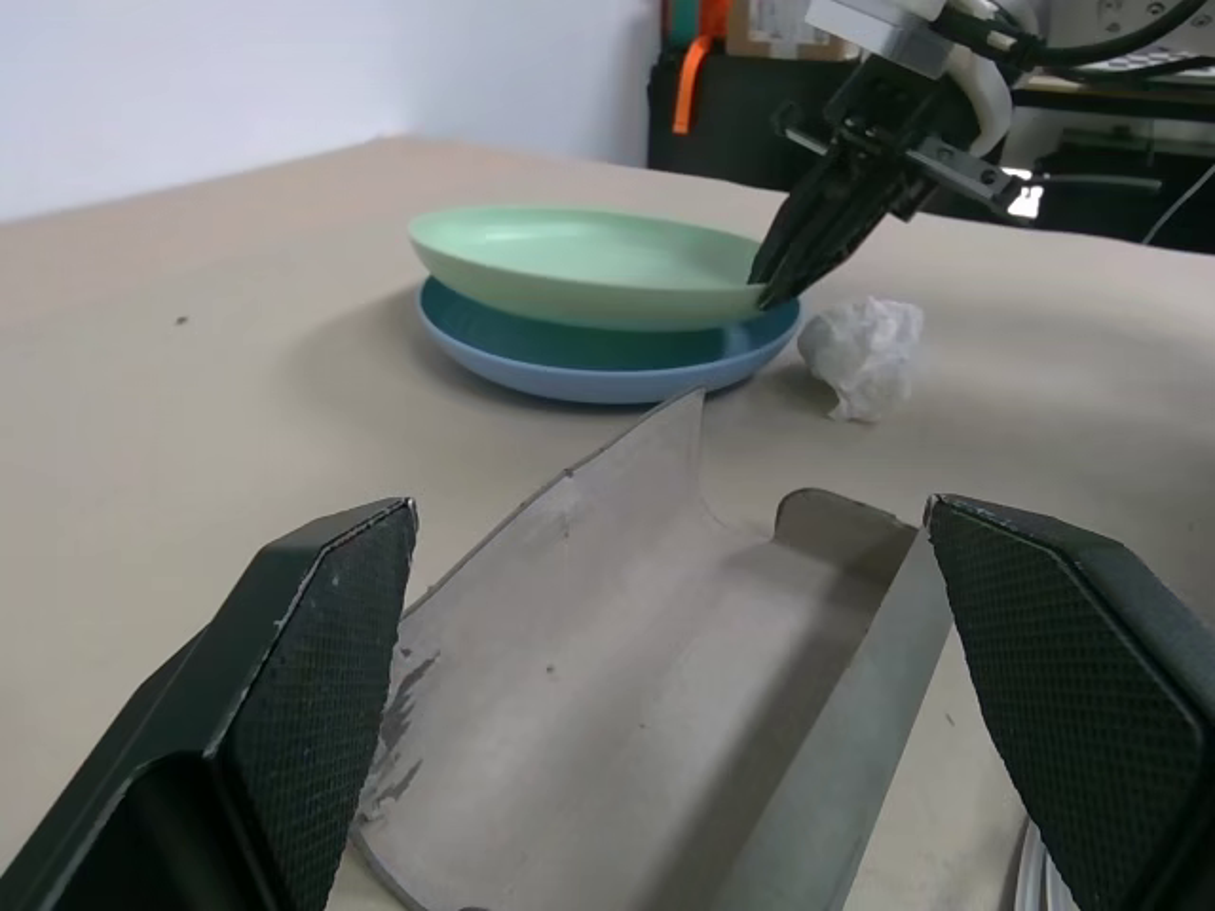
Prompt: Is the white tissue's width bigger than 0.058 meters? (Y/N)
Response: N

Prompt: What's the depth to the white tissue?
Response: Approx. 0.305 meters

